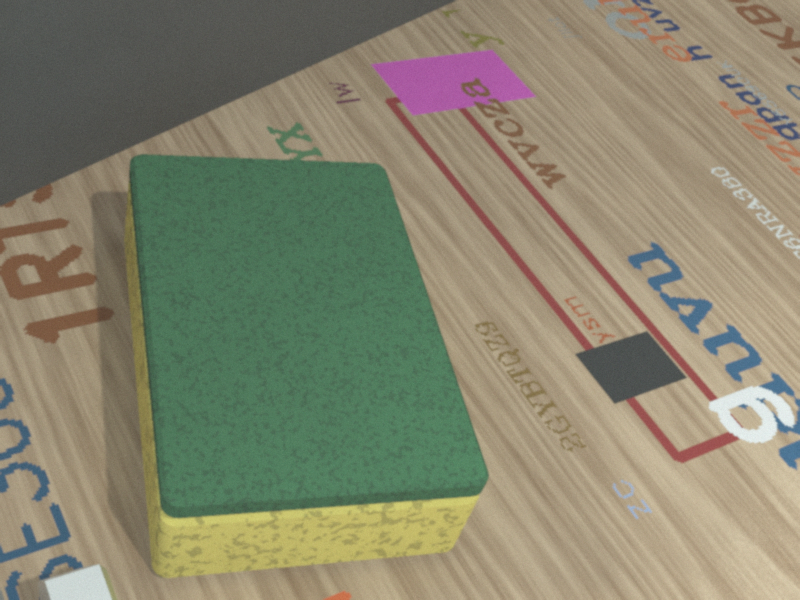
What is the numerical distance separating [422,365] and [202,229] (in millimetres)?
63

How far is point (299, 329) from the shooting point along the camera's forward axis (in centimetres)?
23.7

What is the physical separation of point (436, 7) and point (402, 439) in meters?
0.240

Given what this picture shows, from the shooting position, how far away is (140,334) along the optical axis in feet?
0.786

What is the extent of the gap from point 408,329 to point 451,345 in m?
0.044

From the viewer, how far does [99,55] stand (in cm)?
27.8

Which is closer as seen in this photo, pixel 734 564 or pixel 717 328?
pixel 734 564

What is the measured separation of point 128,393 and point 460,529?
0.280ft

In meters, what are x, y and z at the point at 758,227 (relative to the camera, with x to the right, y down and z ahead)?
(0.124, -0.025, 0.362)

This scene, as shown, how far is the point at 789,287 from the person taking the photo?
34.2 cm

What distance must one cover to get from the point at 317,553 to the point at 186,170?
0.338 ft

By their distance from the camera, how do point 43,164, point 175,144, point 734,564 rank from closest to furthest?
1. point 734,564
2. point 43,164
3. point 175,144

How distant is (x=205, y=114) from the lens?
332 mm

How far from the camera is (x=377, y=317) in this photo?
0.245m

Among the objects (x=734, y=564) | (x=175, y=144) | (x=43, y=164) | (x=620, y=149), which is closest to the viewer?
(x=734, y=564)

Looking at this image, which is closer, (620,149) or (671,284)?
(671,284)

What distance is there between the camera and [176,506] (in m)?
0.199

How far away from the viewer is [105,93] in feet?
0.948

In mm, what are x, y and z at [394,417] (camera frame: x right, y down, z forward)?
(-1, 25, 226)

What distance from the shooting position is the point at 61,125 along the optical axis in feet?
0.928

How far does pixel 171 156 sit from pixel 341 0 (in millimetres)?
116

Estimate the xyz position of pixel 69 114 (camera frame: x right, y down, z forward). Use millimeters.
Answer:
(-89, -50, 283)
